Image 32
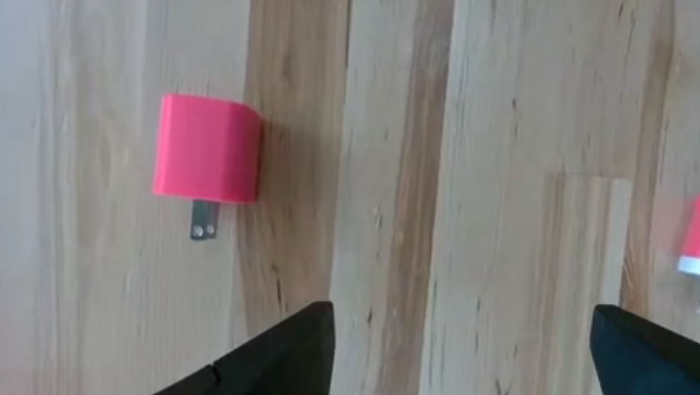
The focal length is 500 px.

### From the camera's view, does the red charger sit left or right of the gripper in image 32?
Left.

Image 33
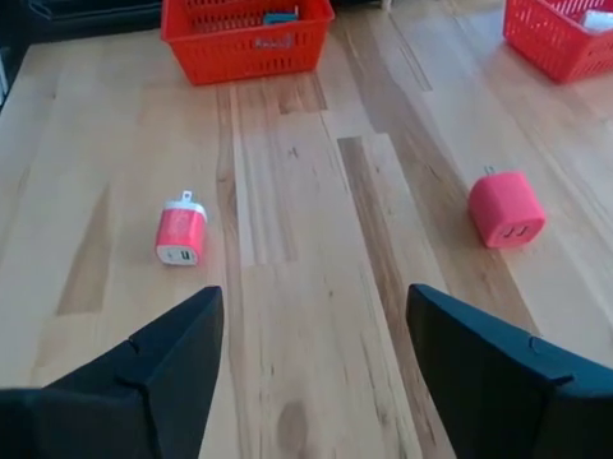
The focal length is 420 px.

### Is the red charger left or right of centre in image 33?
Left.

